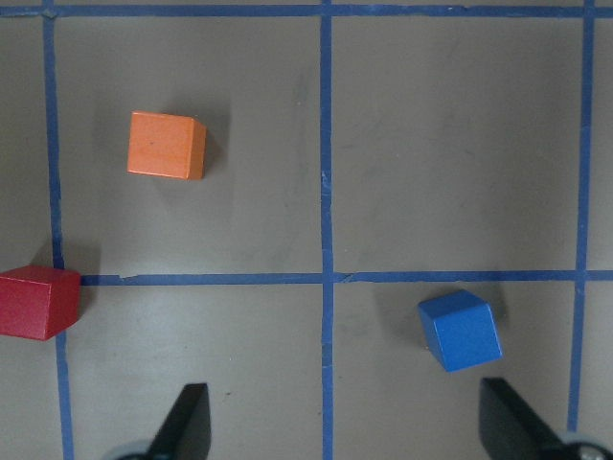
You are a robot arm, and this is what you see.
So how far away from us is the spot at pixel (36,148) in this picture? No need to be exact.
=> Approximately 39 cm.
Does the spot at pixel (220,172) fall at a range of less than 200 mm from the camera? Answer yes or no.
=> No.
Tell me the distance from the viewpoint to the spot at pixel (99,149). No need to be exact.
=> Approximately 39 cm.
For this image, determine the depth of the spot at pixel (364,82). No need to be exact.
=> Approximately 39 cm.
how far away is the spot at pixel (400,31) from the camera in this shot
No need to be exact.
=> Approximately 39 cm.
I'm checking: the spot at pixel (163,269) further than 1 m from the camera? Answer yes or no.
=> No.
